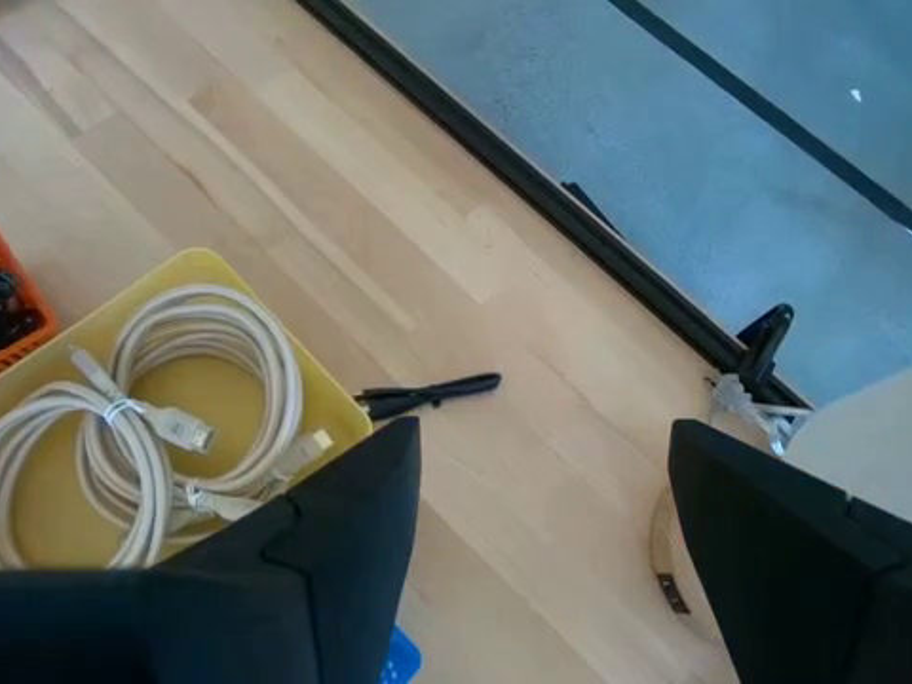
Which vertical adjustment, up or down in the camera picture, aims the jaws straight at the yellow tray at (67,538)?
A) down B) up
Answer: A) down
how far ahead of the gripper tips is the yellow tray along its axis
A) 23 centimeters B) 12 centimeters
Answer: A) 23 centimeters
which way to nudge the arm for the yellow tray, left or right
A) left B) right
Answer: A) left
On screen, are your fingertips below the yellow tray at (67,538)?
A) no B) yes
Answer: A) no
